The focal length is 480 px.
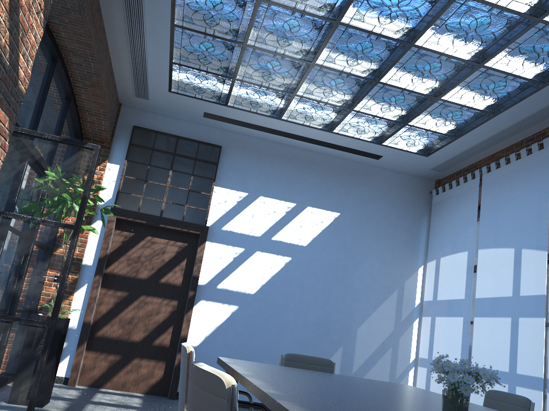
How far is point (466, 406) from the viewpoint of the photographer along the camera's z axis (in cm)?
214

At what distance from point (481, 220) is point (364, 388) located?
13.3 feet

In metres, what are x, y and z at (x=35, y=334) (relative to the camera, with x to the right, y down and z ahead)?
(-1.96, 0.90, 3.90)

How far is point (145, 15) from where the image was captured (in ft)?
15.9

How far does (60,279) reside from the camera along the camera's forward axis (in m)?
3.98

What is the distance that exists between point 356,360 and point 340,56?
14.5ft

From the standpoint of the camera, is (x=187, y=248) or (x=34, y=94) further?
(x=187, y=248)

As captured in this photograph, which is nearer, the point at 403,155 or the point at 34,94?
the point at 34,94

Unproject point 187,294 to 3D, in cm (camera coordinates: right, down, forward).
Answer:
(-125, 101, 684)

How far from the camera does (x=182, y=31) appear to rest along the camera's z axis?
5048 millimetres

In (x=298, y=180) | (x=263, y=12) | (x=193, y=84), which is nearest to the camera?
(x=263, y=12)

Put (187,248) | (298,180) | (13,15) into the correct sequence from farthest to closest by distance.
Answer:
(298,180)
(187,248)
(13,15)

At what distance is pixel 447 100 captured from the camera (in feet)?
18.1

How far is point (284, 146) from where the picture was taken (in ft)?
24.7

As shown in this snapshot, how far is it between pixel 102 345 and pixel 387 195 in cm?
491

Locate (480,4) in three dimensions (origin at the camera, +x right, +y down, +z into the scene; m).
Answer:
(1.73, -1.85, 3.99)

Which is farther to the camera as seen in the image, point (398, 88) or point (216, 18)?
point (398, 88)

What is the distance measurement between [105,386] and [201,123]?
4.00 m

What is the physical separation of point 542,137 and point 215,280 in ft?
15.3

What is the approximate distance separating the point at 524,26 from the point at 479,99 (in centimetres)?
130

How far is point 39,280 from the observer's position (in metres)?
3.98

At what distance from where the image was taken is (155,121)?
281 inches

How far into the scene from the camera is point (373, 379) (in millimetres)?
7182
